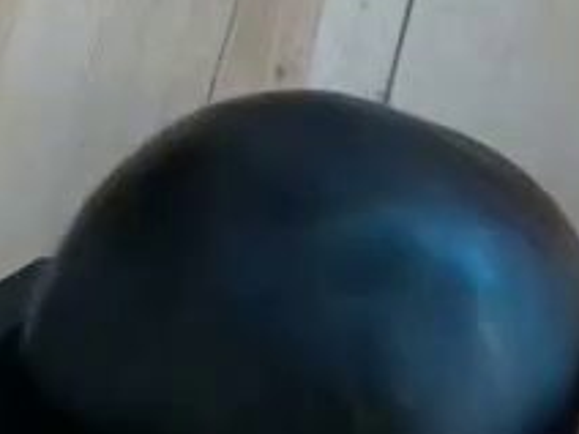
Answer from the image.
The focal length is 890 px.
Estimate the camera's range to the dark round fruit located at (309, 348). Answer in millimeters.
~67 mm.
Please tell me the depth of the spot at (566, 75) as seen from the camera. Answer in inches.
~4.4 in.
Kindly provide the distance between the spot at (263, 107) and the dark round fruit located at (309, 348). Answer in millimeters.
~23 mm.
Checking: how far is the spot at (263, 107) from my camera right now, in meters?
~0.078 m.
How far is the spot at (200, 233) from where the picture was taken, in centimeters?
~7.0 cm.
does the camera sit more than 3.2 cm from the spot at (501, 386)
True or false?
True.
